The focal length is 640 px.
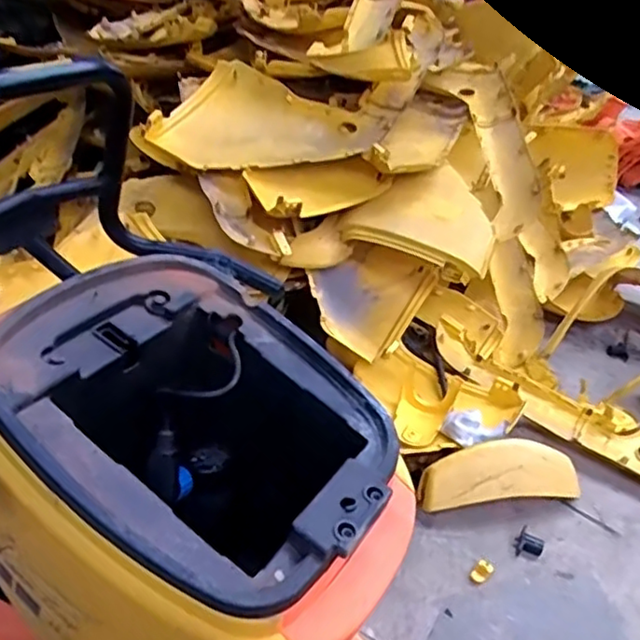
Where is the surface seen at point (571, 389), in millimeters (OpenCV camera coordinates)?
(579, 160, 1480)

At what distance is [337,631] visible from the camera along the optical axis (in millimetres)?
440

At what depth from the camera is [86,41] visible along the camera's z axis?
2.057m

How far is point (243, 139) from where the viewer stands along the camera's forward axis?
4.804ft

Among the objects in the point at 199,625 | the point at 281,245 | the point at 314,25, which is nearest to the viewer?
the point at 199,625

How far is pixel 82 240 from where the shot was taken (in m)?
1.329

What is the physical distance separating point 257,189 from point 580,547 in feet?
3.051

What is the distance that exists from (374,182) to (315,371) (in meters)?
0.993

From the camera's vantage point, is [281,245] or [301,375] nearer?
[301,375]

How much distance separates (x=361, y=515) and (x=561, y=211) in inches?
75.32

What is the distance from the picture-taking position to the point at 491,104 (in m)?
1.605

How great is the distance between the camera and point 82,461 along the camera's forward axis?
436mm

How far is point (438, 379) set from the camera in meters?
1.334

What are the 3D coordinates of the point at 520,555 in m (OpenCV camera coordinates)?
(0.338, 0.398, 1.087)

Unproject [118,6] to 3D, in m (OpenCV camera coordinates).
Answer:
(-0.589, -0.916, 1.876)

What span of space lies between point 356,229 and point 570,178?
1.295 metres

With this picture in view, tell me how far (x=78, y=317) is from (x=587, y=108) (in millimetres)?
2585

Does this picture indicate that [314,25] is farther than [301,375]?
Yes

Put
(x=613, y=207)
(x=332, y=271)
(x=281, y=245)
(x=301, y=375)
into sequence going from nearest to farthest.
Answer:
(x=301, y=375), (x=281, y=245), (x=332, y=271), (x=613, y=207)

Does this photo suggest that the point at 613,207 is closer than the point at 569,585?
No

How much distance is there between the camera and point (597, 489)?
1220mm

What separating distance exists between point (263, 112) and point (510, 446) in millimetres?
930

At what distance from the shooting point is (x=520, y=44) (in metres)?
2.116
